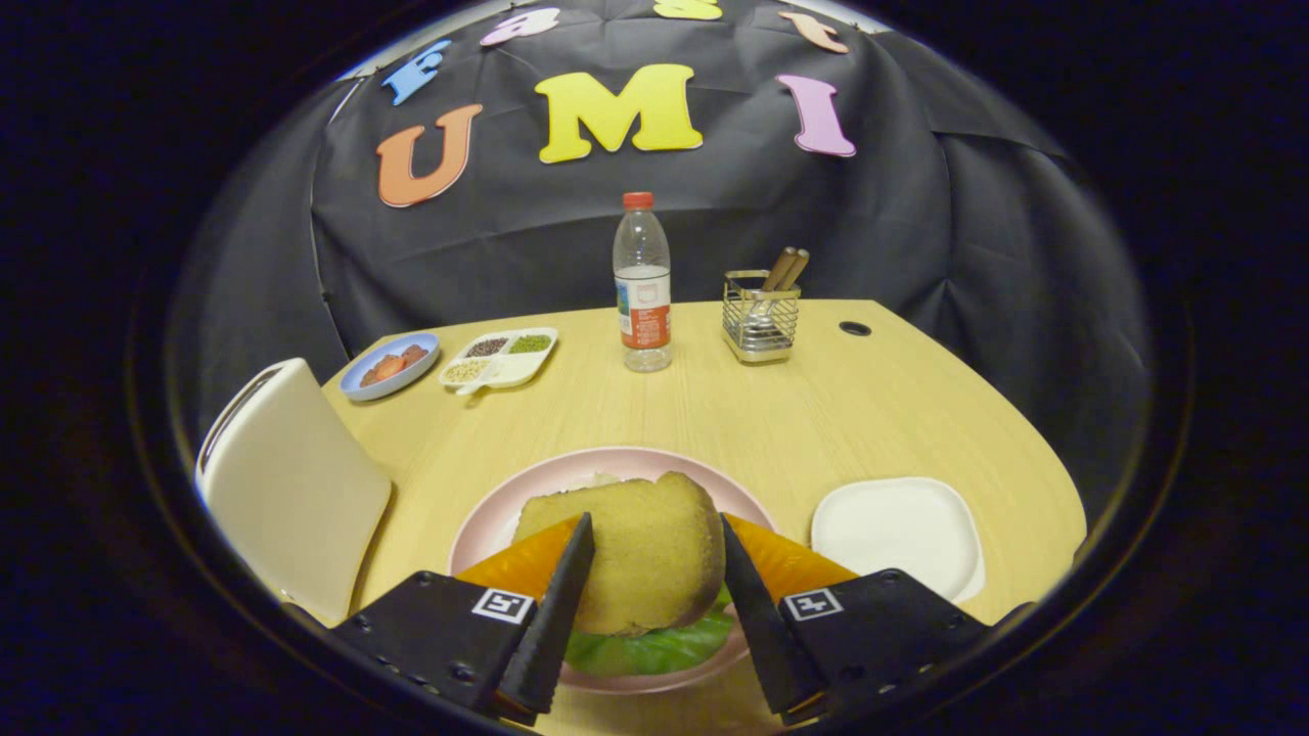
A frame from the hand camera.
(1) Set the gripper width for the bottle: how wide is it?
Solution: Around 6.1cm
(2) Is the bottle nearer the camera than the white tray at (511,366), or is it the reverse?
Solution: The bottle
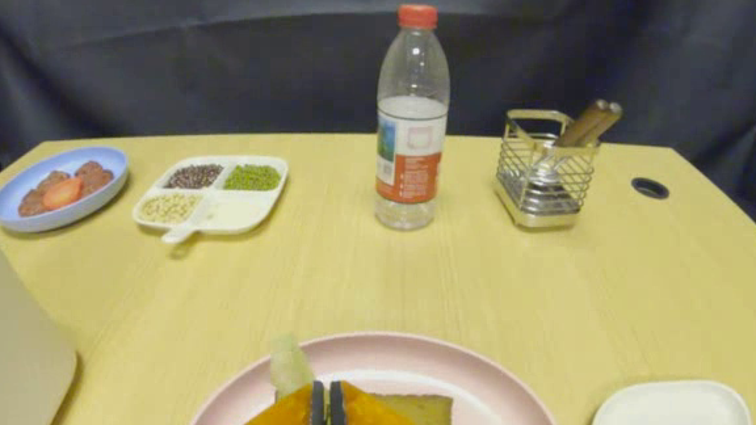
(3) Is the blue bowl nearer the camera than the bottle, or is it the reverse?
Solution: The bottle
